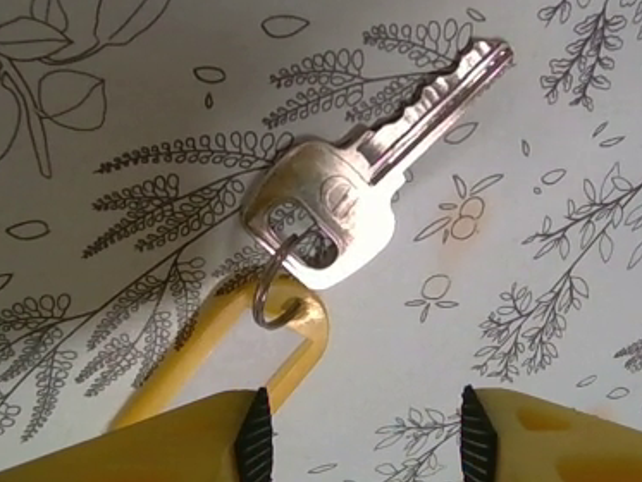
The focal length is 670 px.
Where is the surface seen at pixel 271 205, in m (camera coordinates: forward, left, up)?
(0.110, 0.008, 0.006)

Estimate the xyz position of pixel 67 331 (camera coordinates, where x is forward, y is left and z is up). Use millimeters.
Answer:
(109, 40, -14)

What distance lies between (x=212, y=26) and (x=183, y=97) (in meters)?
0.011

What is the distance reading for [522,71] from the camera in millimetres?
113

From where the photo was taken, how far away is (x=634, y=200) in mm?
135

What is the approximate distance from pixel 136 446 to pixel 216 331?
0.041m

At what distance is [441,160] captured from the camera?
0.116 meters

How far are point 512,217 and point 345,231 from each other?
0.114 feet

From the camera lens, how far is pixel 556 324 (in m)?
0.143

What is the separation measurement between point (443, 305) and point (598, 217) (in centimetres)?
3.7

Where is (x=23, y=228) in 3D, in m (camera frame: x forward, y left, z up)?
(0.099, 0.043, 0.002)

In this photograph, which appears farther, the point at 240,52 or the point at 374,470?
the point at 374,470

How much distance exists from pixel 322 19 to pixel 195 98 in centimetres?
2.2

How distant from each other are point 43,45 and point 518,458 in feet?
0.255

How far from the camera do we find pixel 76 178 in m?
0.098

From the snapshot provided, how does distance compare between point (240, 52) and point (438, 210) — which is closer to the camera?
point (240, 52)

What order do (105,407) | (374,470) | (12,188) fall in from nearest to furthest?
(12,188) < (105,407) < (374,470)

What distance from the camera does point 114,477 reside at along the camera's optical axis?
74mm

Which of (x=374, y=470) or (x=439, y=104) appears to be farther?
(x=374, y=470)

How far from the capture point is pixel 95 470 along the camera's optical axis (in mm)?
73

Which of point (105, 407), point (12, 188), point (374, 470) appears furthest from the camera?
point (374, 470)

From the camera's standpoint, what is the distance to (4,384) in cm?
10.9

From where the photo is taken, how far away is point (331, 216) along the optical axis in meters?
0.113
